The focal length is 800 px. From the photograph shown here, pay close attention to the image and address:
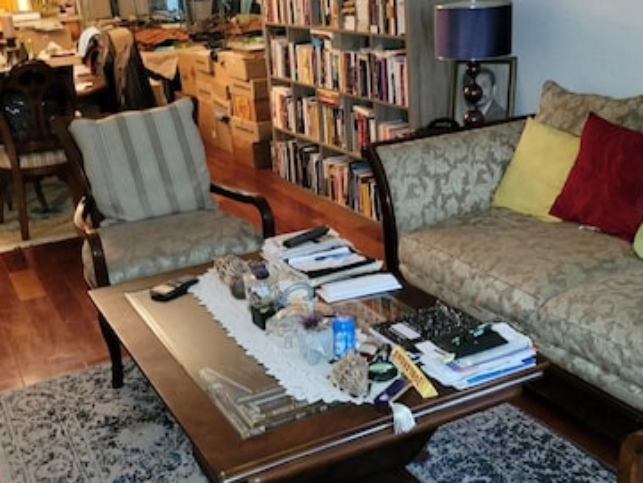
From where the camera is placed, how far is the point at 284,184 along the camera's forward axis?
549 cm

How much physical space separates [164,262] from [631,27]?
2072mm

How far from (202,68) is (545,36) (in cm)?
369

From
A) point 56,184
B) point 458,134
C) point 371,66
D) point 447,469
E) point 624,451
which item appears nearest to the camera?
point 624,451

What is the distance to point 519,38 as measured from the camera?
3.80 m

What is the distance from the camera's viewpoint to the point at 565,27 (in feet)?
11.5

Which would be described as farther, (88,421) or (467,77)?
(467,77)

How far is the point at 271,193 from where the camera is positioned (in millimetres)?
5311

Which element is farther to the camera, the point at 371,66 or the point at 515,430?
the point at 371,66

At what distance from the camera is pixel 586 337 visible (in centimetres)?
231

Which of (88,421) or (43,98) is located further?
(43,98)

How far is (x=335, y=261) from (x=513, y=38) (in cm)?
180

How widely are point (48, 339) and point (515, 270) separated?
6.53ft

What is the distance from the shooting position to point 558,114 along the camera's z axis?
3267 millimetres

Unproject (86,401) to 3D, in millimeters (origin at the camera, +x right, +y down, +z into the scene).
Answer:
(-836, 569, 2898)

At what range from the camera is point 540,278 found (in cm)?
254

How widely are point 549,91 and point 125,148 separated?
1.83m

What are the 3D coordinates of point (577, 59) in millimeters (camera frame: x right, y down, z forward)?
(1129, -800, 3473)

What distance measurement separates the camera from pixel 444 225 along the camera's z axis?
316 cm

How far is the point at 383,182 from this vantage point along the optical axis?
10.3 feet

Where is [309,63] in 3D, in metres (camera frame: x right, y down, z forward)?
(-0.08, -1.11, 4.96)

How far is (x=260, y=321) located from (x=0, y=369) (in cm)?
146

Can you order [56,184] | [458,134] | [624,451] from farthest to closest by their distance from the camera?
[56,184] → [458,134] → [624,451]
